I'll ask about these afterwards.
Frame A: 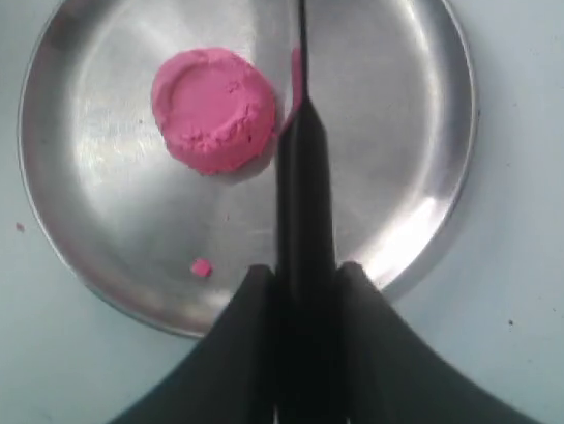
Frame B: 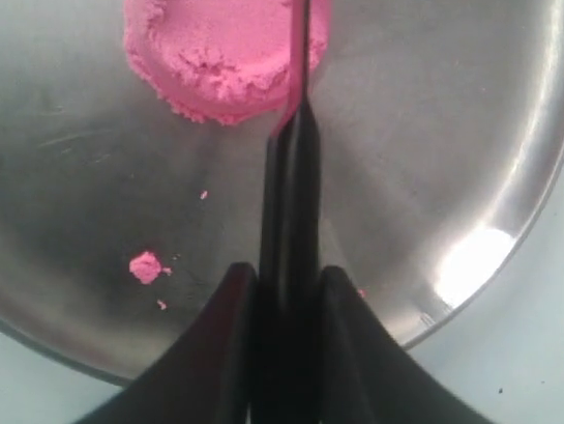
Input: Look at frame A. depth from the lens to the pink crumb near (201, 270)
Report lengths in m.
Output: Roughly 0.292 metres
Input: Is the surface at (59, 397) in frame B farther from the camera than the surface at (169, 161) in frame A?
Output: No
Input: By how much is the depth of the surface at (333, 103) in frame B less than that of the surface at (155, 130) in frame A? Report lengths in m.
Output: 0.117 metres
